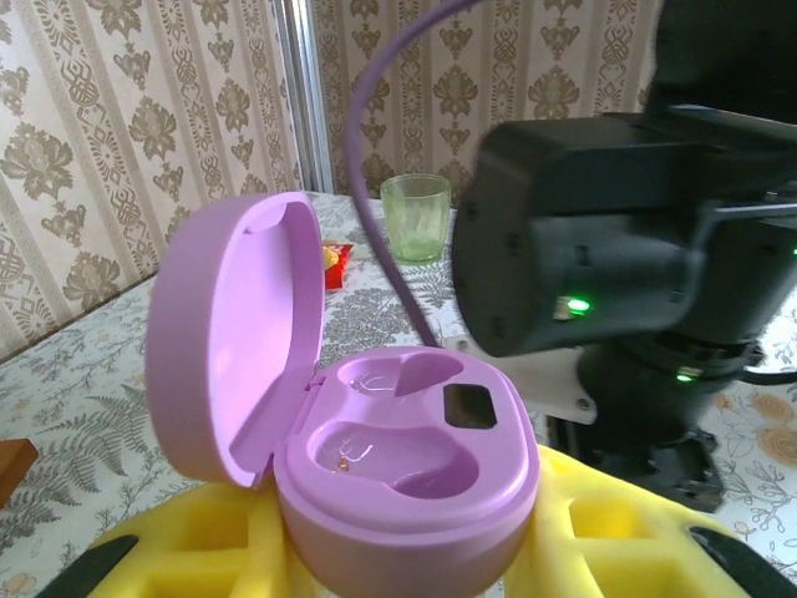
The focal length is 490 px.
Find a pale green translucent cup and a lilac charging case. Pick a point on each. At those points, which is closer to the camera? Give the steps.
Pale green translucent cup: pixel (416, 199), depth ~ 53.6 cm
Lilac charging case: pixel (405, 503), depth ~ 5.9 cm
Comparison: 5.9 < 53.6
Answer: lilac charging case
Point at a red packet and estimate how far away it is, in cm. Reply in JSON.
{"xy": [336, 252], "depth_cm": 59.4}
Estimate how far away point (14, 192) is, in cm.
46.1
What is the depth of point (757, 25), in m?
0.135
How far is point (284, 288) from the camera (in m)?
0.099
